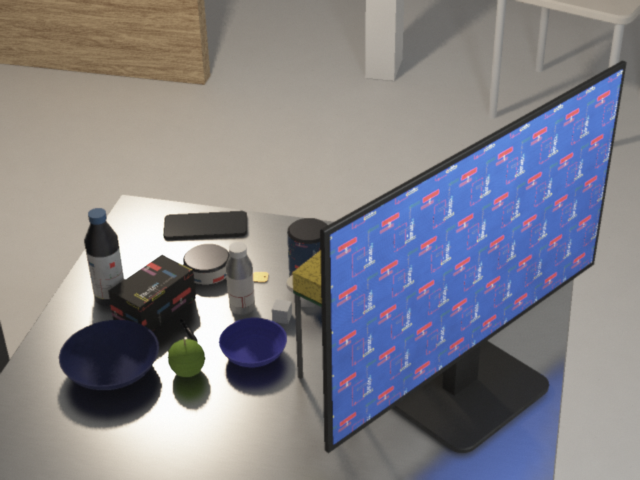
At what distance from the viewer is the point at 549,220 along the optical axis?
1696mm

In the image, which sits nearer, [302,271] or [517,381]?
[302,271]

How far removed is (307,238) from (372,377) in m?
0.435

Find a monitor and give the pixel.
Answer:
(463,272)

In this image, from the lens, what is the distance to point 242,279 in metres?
1.886

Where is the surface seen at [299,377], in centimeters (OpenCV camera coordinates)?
(-3.3, 21.9, 179.9)

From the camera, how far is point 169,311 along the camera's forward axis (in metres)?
1.917

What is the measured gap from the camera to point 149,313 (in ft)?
6.151

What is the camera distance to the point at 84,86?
13.032 feet

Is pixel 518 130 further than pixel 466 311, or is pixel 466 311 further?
pixel 466 311

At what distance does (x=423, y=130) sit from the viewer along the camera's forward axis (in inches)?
145.37

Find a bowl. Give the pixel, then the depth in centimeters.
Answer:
(109,354), 184.9 centimeters

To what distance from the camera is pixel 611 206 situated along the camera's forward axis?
3.326 metres

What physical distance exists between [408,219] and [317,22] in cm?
303.5

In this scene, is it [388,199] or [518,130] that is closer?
[388,199]

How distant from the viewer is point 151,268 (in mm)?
1932

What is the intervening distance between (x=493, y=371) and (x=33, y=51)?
2.754m

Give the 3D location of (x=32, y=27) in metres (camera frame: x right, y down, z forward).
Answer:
(-1.016, -0.751, 3.991)

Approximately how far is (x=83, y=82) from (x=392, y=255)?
9.114 ft
